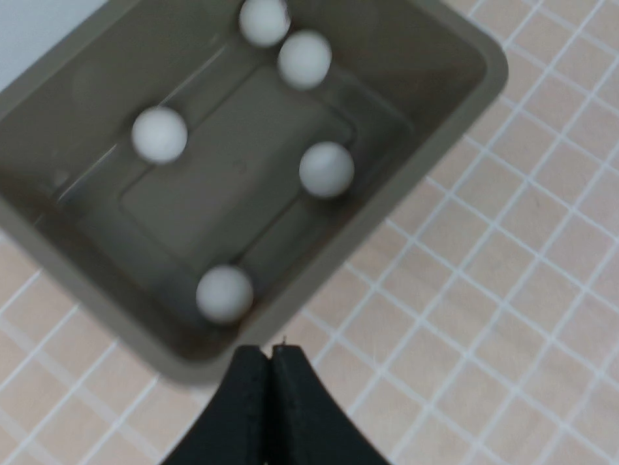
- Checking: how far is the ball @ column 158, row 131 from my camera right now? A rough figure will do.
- The depth is 42 cm.
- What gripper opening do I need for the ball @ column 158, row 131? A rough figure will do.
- 4 cm or so.
